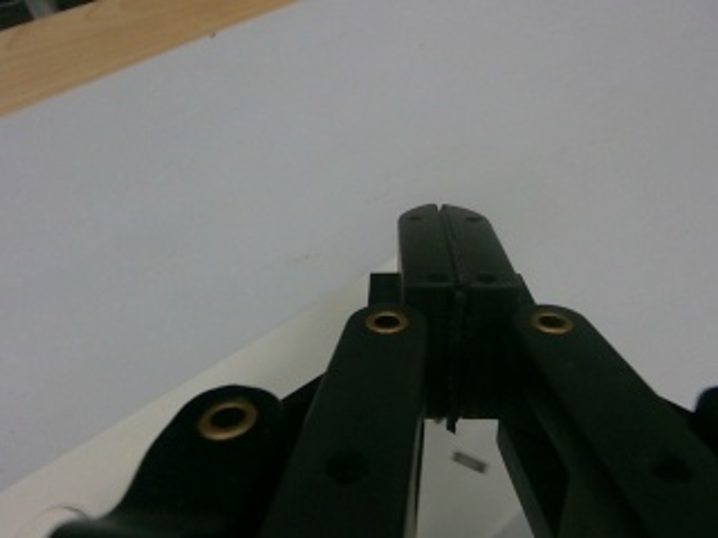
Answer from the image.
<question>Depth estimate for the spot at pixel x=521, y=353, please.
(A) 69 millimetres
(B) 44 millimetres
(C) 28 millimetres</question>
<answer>A</answer>
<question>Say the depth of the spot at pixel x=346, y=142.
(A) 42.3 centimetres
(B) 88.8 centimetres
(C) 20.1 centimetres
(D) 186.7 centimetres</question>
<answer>C</answer>
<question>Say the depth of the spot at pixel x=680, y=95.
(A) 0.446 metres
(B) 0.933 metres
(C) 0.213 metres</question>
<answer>C</answer>
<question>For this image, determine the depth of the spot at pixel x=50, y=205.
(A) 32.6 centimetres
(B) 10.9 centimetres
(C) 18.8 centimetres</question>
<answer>C</answer>
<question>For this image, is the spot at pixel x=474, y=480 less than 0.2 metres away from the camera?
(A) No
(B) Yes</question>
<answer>B</answer>
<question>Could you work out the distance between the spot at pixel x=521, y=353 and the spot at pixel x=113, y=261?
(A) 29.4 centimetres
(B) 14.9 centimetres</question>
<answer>B</answer>
